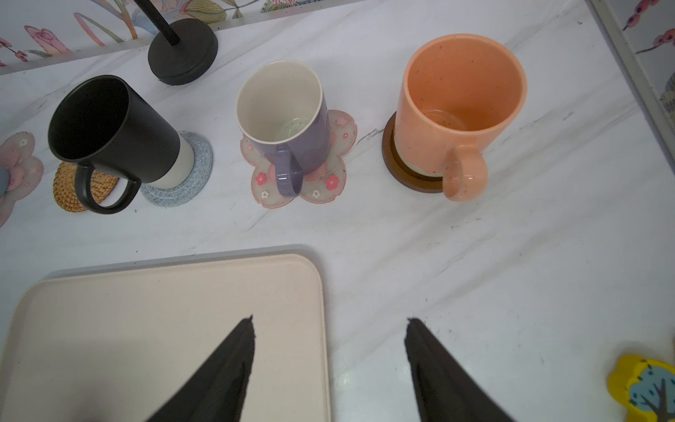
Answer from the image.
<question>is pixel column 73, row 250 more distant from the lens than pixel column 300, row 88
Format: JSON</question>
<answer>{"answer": true}</answer>
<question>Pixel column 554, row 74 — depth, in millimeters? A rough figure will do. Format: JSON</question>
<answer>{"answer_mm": 284}</answer>
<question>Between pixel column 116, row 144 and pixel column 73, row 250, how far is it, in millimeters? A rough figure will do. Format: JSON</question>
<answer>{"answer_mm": 207}</answer>
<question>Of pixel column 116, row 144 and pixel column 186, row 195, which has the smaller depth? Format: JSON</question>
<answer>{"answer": "pixel column 116, row 144"}</answer>
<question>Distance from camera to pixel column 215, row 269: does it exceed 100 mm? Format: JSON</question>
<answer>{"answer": true}</answer>
